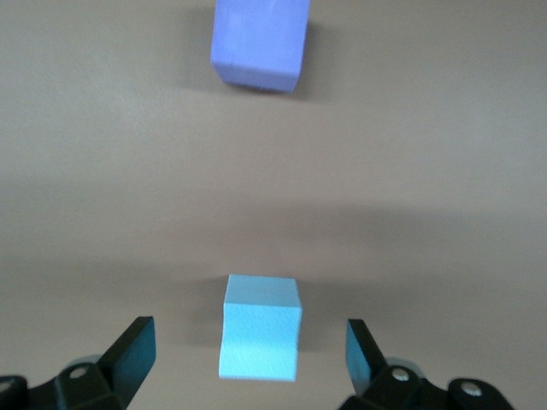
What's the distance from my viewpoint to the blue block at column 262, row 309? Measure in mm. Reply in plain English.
In this image, the depth of the blue block at column 262, row 309 is roughly 246 mm.
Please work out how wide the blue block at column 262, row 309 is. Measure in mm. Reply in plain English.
From the image, the width of the blue block at column 262, row 309 is estimated at 57 mm.
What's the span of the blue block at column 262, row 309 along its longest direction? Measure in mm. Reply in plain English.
The maximum extent of the blue block at column 262, row 309 is roughly 81 mm.
